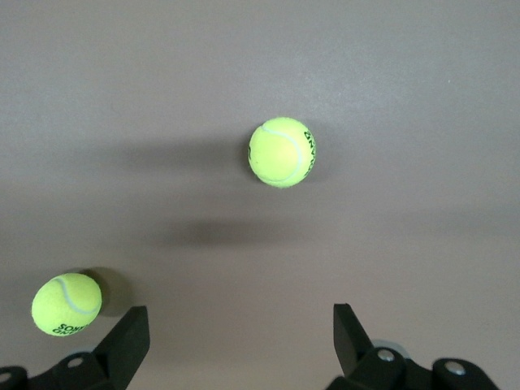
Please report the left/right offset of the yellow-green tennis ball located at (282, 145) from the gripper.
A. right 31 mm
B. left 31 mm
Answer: A.
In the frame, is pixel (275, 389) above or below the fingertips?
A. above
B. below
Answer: B.
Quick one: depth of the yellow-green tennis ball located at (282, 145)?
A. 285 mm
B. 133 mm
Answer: A.
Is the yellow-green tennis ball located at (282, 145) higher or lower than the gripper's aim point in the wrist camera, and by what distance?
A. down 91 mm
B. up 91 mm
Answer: B.
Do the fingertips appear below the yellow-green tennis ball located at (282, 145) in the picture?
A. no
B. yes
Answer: B.
